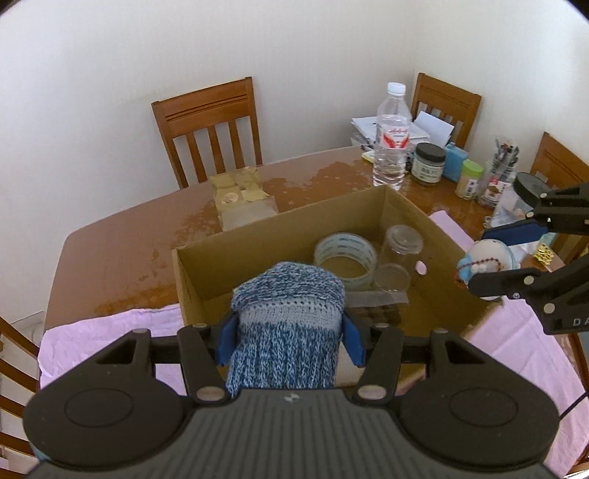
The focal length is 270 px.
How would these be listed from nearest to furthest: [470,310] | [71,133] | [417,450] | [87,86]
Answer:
[417,450], [470,310], [87,86], [71,133]

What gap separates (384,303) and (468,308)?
0.354 feet

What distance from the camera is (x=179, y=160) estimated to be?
0.920 m

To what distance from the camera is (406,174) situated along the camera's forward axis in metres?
0.581

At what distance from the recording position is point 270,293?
0.126 meters

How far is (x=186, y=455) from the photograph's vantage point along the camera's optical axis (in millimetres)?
38

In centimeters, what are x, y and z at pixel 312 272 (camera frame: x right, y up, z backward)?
(1.0, -1.3, -13.6)

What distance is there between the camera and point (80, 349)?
0.963 feet

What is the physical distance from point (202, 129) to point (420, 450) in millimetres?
1077

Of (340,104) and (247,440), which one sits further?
(340,104)

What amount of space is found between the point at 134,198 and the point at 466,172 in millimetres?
1156

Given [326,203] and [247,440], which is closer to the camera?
[247,440]

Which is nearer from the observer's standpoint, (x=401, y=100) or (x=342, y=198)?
(x=342, y=198)

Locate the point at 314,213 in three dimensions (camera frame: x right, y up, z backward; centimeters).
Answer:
(2.8, 4.1, -33.3)

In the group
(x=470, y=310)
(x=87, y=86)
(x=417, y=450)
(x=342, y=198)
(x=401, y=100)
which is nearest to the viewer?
(x=417, y=450)

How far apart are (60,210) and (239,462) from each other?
1289 mm

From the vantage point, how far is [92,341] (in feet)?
1.000

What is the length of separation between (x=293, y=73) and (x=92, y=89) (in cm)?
79.0

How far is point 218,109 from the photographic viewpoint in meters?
0.901

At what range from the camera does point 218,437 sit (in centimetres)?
4.4

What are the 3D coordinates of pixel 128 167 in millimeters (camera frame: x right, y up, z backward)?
(-646, 316, -913)

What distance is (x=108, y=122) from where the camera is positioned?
76.8cm

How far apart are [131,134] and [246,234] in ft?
2.854
